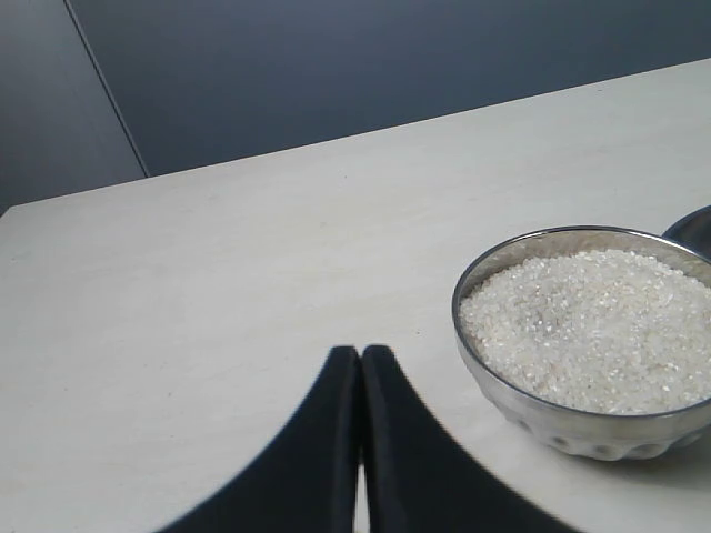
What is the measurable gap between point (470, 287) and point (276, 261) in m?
0.214

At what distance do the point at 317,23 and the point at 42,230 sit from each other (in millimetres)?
490

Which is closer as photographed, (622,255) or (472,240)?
(622,255)

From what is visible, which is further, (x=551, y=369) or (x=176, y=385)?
(x=176, y=385)

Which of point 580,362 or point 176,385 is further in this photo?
point 176,385

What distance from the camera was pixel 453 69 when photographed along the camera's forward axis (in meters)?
0.891

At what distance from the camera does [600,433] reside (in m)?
0.227

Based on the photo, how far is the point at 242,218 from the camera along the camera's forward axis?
1.816 ft

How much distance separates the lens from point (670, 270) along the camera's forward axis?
0.299m

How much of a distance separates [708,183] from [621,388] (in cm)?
29.6

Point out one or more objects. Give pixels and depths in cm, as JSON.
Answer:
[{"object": "bowl", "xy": [578, 416], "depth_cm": 22.5}]

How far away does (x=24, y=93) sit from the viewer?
0.805 m

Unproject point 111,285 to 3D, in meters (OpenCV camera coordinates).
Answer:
(-0.217, 0.040, 0.493)

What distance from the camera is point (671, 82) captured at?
63.0 cm

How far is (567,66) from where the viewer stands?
0.899 m

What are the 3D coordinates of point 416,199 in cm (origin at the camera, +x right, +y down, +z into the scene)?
(5.9, -4.0, 51.9)

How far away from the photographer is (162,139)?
94.6cm

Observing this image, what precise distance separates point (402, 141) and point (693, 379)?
0.447 m
